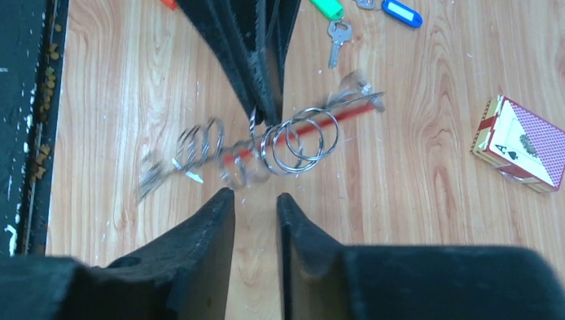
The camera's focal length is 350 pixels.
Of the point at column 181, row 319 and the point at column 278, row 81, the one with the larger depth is the point at column 278, row 81.
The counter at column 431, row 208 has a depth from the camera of 35.0 cm.
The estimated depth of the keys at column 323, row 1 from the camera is 35.7 cm.
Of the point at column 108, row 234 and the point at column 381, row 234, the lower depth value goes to the point at column 108, row 234.
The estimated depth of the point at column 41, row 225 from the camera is 29.0 cm.
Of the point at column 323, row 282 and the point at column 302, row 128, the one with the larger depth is the point at column 302, row 128.
